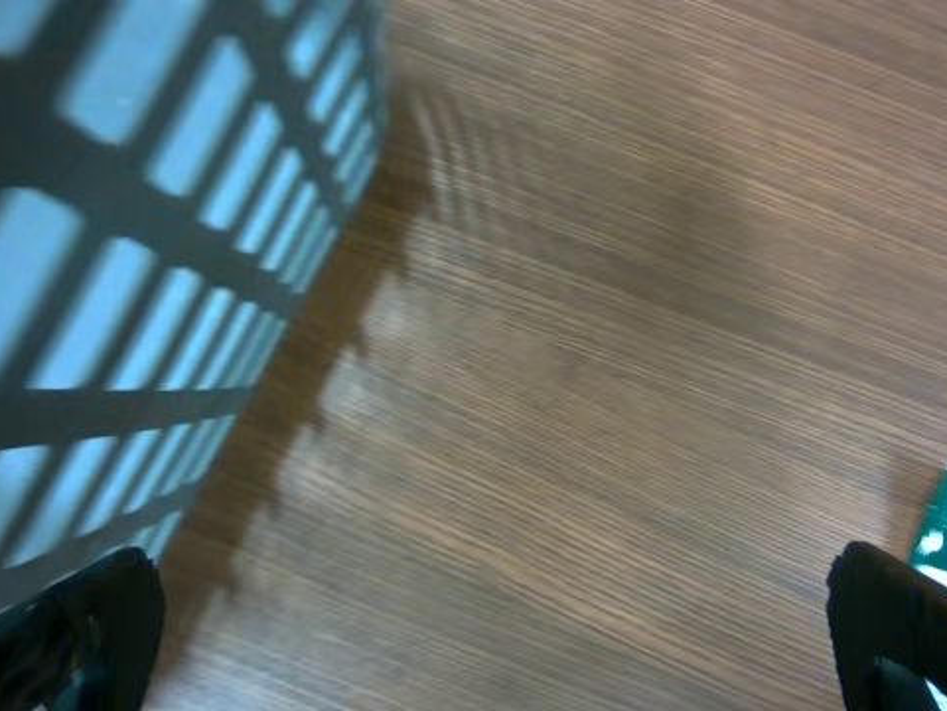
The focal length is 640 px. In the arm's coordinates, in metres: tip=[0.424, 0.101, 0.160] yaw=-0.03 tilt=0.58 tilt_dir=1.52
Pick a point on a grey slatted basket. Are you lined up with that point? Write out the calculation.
Grey slatted basket: at (125, 145)
Spot straight below the gripper: (487, 490)
Offset right in the image ~ -0.052 m
Offset up in the image ~ 0.061 m
Image right, in the arm's axes = (cos(yaw), sin(yaw)) = (cos(-0.03), sin(-0.03)) = (1.000, -0.030)
Image up, in the arm's axes = (-sin(yaw), cos(yaw)) = (0.030, 1.000)
Move = offset right * image right + offset up * image up = -0.052 * (1.000, -0.030) + 0.061 * (0.030, 1.000) = (-0.050, 0.063) m
Goal = tip + move = (0.424, 0.101) + (-0.050, 0.063) = (0.374, 0.164) m
Length of the move = sqrt((-0.050)**2 + 0.063**2) = 0.080 m
Lined up (within 0.02 m)? 0.080 >= 0.02, so no
